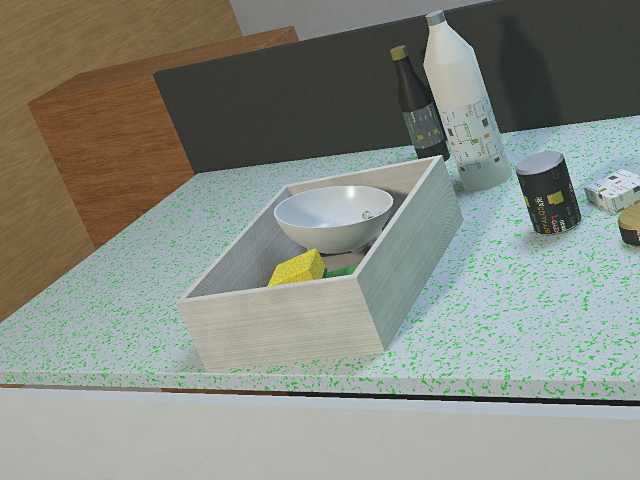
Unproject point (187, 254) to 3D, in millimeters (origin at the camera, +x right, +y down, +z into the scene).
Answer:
(-256, 28, 2221)

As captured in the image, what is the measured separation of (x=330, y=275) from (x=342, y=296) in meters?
0.167

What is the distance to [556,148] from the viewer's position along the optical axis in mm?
2043

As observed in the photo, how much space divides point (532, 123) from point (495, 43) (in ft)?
0.552

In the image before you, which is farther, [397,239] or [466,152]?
[466,152]

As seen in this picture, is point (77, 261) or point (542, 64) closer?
point (542, 64)

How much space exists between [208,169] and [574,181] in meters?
1.052

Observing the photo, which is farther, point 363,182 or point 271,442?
point 363,182

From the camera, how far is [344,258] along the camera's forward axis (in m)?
1.920

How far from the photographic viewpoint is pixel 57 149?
10.749 feet

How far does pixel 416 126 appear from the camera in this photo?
215.6 cm

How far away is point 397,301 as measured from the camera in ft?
5.361

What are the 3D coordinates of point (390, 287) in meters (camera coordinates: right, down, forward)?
(0.099, 0.067, 1.621)

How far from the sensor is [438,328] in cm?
158.6

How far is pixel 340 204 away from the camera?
191.4cm

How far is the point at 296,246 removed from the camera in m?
1.986

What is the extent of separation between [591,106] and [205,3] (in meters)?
3.238
